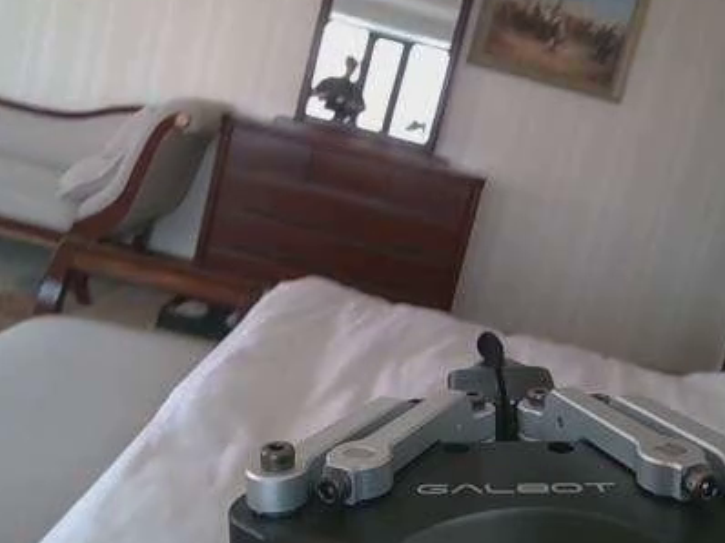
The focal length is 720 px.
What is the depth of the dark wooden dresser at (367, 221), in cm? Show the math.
Real size ≈ 113.0 cm
Opposite edges: (209, 188), (466, 242)
Apparent size = √((466 − 209)² + (242 − 188)²) = 263 px
Depth = focal length × real size ÷ apparent size = 720 × 113.0 ÷ 263 = 309.4 cm
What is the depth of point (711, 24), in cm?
360.1
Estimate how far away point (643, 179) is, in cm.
368.7
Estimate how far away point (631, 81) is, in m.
3.614
